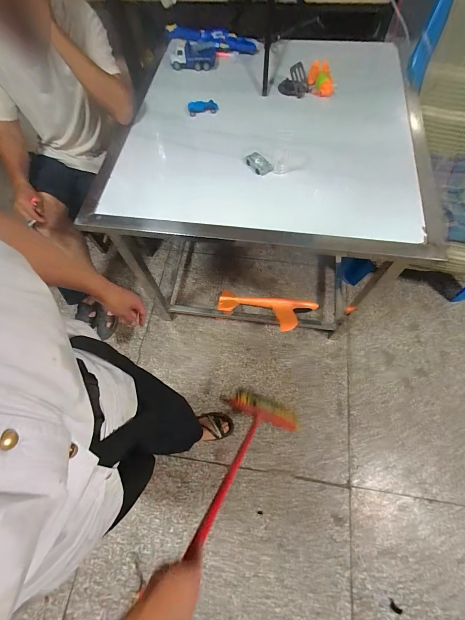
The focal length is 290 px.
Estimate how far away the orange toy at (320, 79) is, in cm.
90.5
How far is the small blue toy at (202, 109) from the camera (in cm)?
86.2
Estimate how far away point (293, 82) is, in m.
0.848
